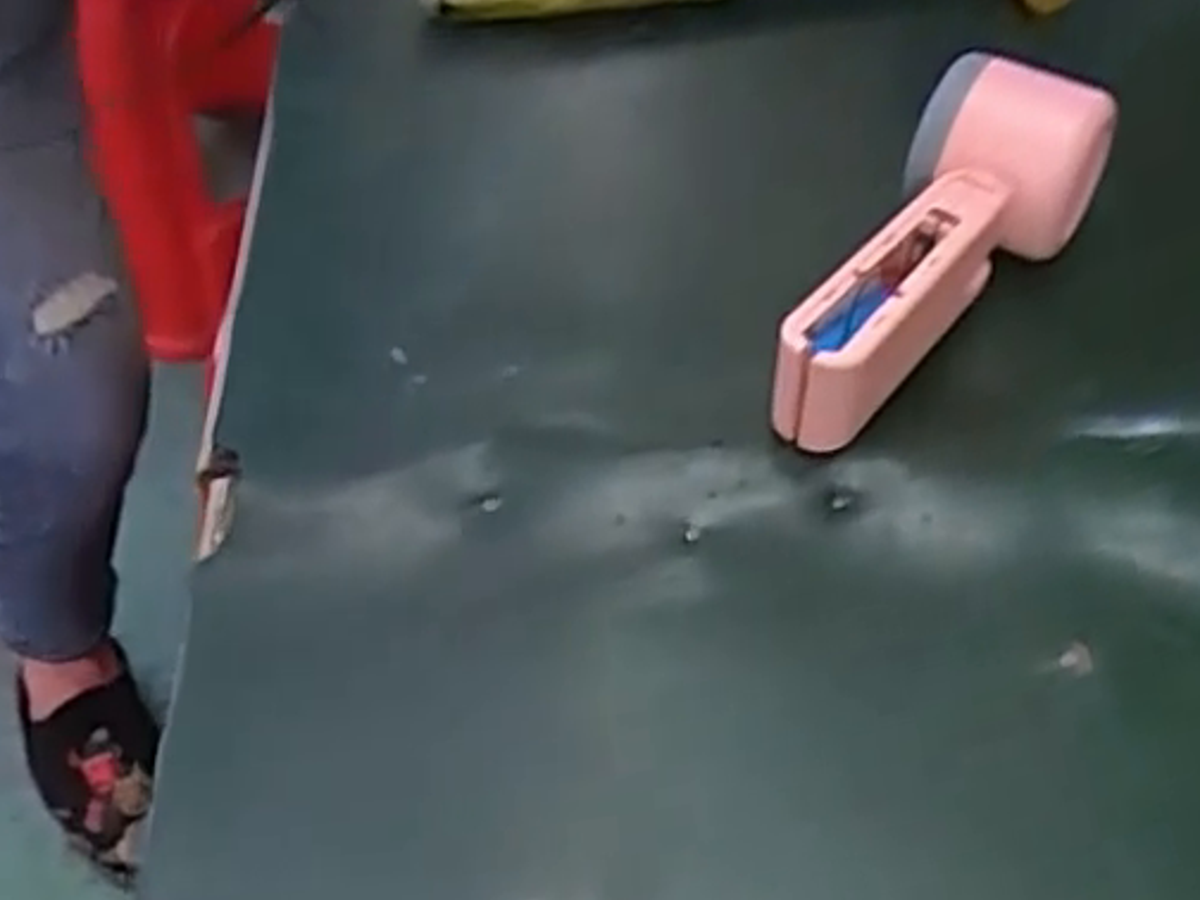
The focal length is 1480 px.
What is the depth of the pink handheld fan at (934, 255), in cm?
45.9
